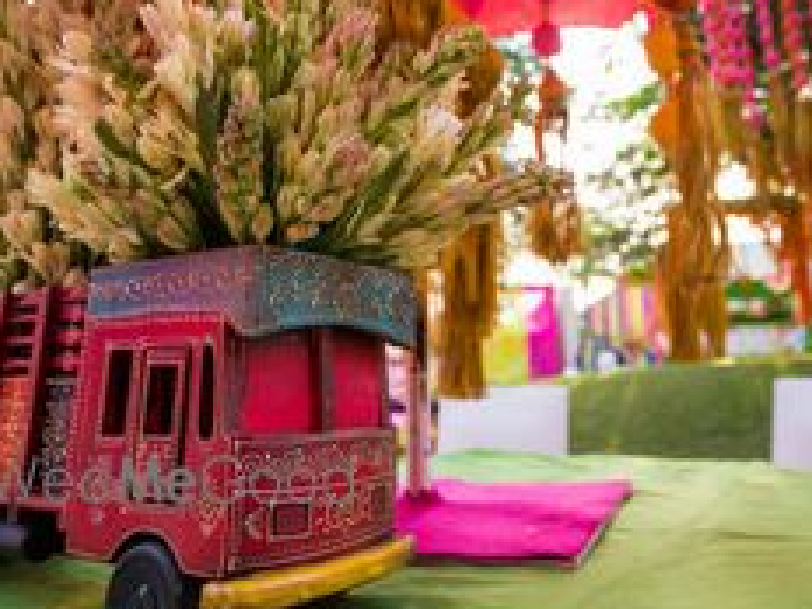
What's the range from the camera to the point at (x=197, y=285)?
~48.4 centimetres.

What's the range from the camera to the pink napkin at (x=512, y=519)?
~70.8 centimetres.

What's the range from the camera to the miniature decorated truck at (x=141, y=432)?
~49.0 centimetres.

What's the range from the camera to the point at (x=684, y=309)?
~72.1 centimetres.

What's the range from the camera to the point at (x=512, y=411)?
~137.5 centimetres.

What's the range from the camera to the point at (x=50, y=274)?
~56.9 centimetres.

